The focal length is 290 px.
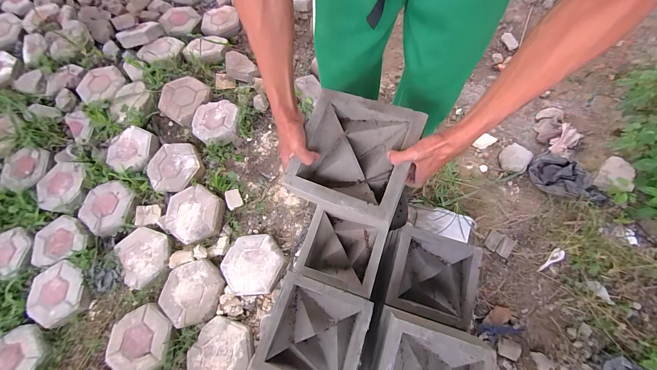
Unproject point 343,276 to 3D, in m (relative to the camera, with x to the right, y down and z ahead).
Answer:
(0.038, 0.235, 0.738)

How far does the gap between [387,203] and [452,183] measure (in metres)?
0.701

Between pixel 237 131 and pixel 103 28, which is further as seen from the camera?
pixel 103 28

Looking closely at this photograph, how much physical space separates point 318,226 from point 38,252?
3.276 feet

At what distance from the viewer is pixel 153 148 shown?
1.133 meters

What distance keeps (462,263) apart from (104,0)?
2033 millimetres

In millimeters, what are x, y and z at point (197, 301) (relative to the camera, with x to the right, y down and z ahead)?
(-422, 373, 923)

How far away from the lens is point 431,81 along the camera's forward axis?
0.573 m

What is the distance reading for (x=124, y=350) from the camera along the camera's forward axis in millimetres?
871

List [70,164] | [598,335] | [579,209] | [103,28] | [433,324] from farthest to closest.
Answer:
[103,28] → [70,164] → [579,209] → [598,335] → [433,324]

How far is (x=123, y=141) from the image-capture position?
1151 millimetres

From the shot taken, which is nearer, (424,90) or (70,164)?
(424,90)

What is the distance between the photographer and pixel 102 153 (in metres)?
1.144

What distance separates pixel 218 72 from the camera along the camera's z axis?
131.5cm

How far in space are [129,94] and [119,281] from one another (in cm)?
75.7

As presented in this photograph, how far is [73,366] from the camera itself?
89.0cm

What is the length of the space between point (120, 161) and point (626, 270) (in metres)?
1.782

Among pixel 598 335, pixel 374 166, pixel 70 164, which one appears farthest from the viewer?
pixel 70 164

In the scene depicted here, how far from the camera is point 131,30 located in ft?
4.519

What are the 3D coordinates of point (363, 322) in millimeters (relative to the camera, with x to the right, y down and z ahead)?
(72, 282, 588)

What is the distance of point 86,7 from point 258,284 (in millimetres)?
1678

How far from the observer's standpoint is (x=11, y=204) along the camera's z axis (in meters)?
1.053
